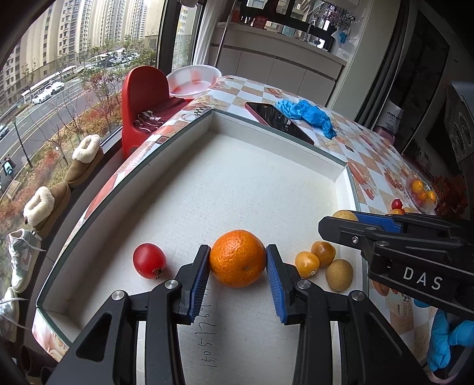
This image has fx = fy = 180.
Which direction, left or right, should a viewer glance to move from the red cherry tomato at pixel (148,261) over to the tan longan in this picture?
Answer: Right
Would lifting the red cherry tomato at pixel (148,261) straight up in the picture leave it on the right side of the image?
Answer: No
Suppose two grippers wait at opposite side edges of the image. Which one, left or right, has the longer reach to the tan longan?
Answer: Left
